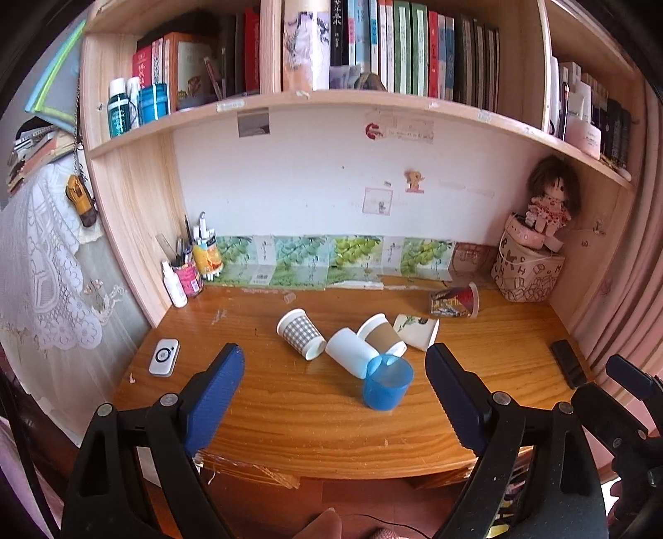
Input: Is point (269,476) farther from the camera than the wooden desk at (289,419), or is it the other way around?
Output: Looking at point (269,476) and the wooden desk at (289,419), the one further back is point (269,476).
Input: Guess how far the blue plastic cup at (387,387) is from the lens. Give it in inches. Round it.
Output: The range from the camera to the blue plastic cup at (387,387) is 13 in.
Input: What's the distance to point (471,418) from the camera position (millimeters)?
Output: The z-distance from the camera to point (471,418) is 65 mm.
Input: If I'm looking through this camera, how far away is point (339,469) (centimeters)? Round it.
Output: Point (339,469) lies at roughly 31 cm from the camera.
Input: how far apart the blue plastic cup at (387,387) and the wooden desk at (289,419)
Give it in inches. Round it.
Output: The Euclidean distance from the blue plastic cup at (387,387) to the wooden desk at (289,419) measures 7 in.
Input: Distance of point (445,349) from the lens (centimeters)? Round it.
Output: Point (445,349) sits 10 cm from the camera.
